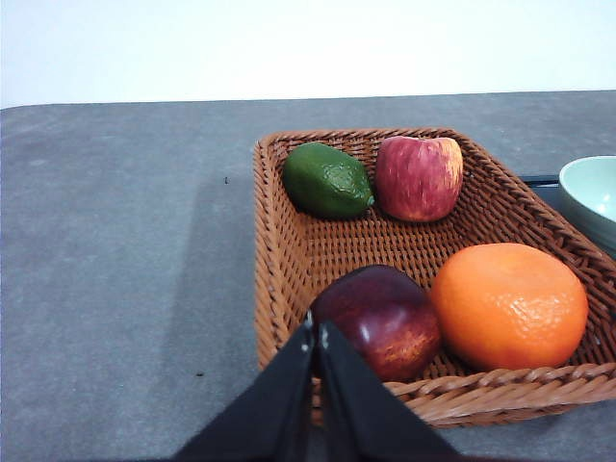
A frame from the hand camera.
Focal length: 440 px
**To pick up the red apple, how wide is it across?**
0.068 m.

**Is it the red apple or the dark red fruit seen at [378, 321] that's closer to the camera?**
The dark red fruit.

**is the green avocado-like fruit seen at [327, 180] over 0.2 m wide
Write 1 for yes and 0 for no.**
0

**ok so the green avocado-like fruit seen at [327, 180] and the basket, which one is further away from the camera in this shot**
The green avocado-like fruit.

